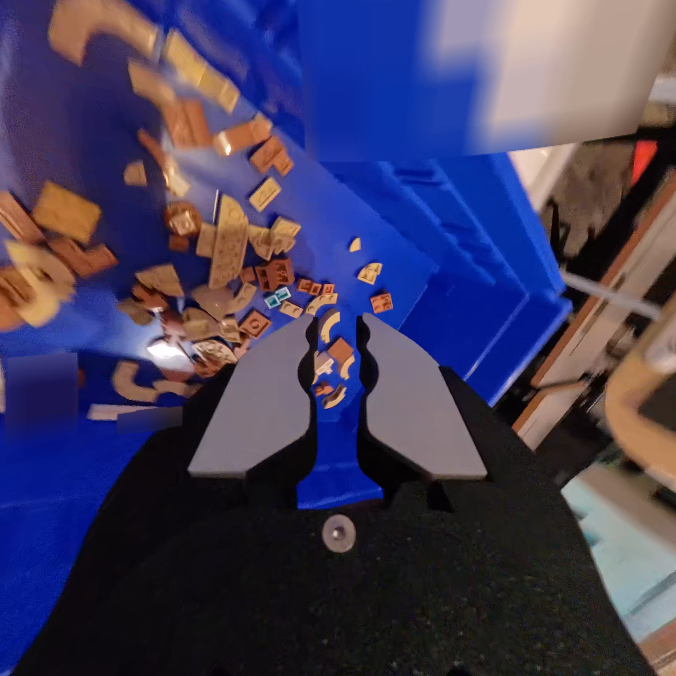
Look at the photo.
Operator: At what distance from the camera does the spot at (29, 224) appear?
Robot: 4.3 inches
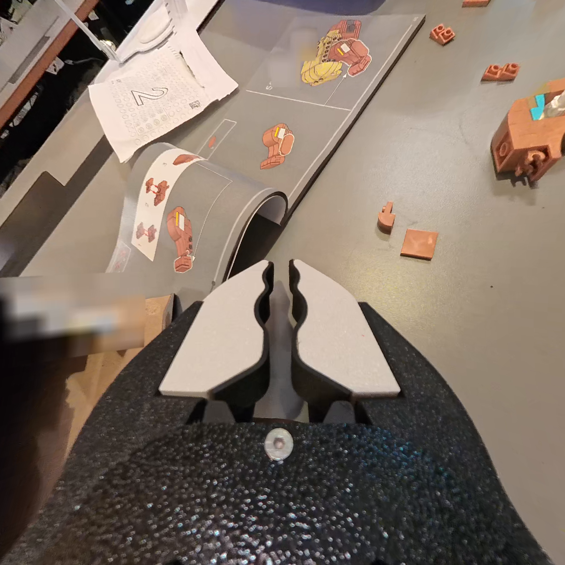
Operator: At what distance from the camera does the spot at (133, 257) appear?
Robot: 8.0 inches
